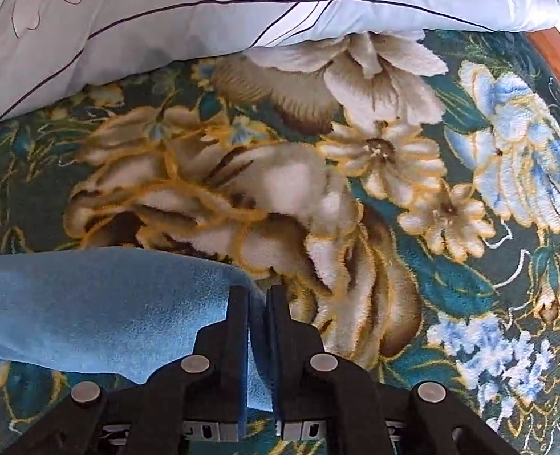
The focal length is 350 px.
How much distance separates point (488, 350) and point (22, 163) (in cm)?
34.7

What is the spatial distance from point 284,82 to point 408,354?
0.205 m

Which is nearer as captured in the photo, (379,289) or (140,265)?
(140,265)

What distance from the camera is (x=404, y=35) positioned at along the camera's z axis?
0.287 m

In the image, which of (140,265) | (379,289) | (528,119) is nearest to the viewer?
(140,265)

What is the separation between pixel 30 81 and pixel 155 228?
0.141m

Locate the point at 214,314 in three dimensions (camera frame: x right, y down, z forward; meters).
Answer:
(-0.026, 0.035, 0.134)

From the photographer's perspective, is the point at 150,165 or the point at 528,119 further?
the point at 528,119

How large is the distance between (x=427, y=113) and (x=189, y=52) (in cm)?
19.1

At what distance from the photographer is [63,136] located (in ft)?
0.661

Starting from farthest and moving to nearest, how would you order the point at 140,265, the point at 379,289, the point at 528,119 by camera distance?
the point at 528,119
the point at 379,289
the point at 140,265

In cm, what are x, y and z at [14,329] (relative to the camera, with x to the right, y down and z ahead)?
(-12.9, 5.4, 13.1)

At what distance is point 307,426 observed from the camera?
6.8cm

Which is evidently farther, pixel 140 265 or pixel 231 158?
pixel 231 158

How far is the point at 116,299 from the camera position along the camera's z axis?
135mm

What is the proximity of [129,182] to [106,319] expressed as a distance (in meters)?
0.096

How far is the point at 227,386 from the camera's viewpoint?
7.5 centimetres

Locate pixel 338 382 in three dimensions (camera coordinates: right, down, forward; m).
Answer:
(0.013, 0.035, 0.072)

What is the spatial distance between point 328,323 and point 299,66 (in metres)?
0.187

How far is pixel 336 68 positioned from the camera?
257 millimetres

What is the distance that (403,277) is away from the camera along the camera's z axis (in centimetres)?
21.0

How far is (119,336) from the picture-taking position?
133 mm

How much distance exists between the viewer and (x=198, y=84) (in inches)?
9.02
